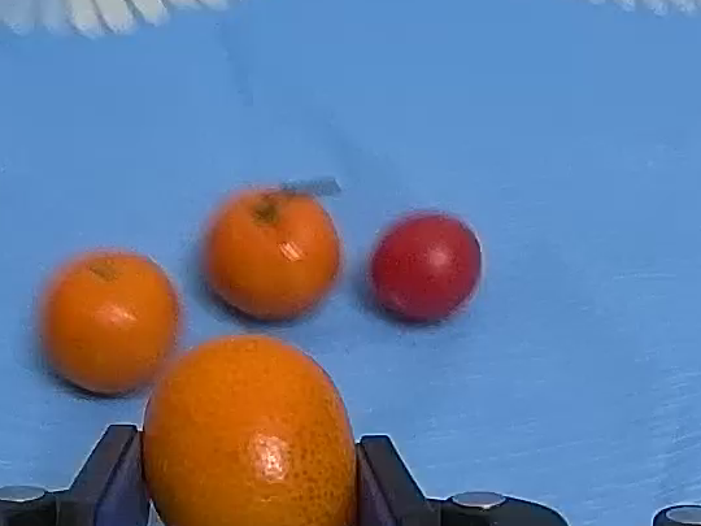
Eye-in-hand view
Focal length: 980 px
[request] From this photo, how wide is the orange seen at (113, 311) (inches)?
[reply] 1.4 in
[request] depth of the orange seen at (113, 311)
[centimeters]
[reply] 23.9 cm
